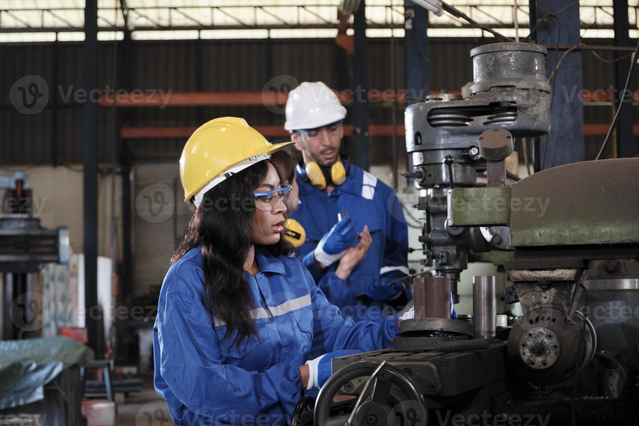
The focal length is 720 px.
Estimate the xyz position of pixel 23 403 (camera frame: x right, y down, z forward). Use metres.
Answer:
(-1.95, 1.26, 4.72)

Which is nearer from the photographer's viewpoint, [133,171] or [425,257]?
[425,257]

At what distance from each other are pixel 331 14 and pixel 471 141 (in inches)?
381

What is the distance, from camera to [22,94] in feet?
37.2

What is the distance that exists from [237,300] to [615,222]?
722 millimetres

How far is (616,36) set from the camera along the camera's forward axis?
619 cm

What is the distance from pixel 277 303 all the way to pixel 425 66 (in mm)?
3711

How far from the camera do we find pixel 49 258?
533 centimetres

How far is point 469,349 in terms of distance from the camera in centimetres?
110

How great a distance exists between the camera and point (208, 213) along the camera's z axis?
5.06 feet

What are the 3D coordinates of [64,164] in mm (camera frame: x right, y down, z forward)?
(-3938, -754, 11084)

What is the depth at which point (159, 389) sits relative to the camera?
1448 mm

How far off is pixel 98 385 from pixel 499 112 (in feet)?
17.4

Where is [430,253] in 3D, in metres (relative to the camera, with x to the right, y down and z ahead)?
(0.31, 0.11, 2.01)

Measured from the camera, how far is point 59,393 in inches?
192

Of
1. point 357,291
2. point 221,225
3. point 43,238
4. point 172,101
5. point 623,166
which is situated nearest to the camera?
point 623,166

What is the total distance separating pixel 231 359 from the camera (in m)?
1.44

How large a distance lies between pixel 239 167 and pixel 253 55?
10.0m

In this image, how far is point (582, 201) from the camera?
3.66ft

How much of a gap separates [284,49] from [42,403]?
24.8 ft

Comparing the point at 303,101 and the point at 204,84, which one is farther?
the point at 204,84

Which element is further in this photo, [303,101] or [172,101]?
[172,101]

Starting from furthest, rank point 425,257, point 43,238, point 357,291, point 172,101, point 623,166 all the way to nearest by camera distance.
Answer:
point 172,101 > point 43,238 > point 357,291 > point 425,257 > point 623,166
